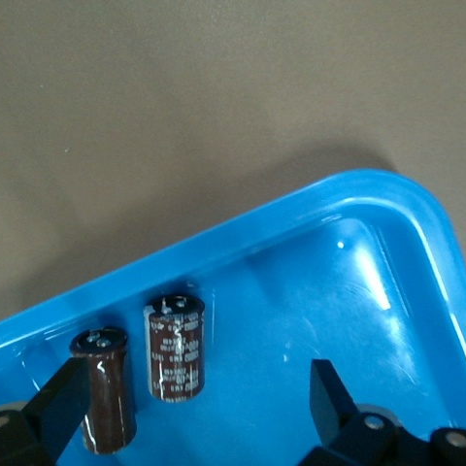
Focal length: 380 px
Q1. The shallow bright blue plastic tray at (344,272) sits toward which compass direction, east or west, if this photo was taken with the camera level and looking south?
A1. West.

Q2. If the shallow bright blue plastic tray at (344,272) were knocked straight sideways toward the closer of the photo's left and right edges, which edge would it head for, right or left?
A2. Right.

